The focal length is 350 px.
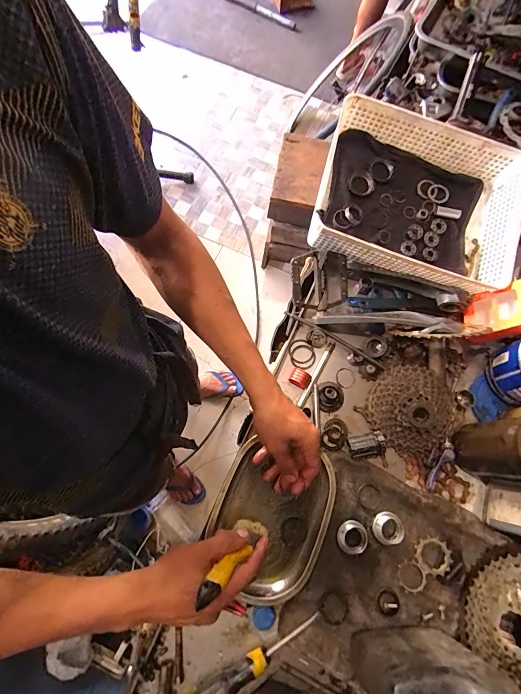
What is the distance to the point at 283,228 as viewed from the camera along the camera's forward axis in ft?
4.420

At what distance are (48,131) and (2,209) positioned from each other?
6.1 cm

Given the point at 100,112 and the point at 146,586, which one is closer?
the point at 100,112

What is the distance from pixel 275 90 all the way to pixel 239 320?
6.585 feet

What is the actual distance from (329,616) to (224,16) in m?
2.774

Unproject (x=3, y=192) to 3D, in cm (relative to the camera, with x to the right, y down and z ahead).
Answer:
(-14.2, -8.6, 19.1)

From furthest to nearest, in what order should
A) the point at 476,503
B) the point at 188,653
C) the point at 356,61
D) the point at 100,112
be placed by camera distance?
the point at 356,61 → the point at 476,503 → the point at 188,653 → the point at 100,112

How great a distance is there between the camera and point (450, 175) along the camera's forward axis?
2.066 ft

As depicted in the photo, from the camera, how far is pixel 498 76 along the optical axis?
2.236 ft

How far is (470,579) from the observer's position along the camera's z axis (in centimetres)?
48.5

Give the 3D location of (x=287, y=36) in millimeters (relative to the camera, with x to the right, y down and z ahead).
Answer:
(151, -1757, 1956)

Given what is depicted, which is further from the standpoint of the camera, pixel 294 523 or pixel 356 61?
pixel 356 61

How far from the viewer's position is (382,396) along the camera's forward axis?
1.766ft

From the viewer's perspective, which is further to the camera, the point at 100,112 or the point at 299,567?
the point at 299,567

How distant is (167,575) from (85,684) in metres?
0.729

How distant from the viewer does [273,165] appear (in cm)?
174.7

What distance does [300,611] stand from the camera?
47.7 centimetres

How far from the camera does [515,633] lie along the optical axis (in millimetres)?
403

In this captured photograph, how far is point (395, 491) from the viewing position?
524mm

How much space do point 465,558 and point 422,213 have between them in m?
0.559

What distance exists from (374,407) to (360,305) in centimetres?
16.8

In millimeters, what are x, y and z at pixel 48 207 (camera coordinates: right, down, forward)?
(-134, -89, 219)

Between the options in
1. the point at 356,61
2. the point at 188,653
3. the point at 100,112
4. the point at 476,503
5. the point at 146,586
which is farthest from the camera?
the point at 356,61
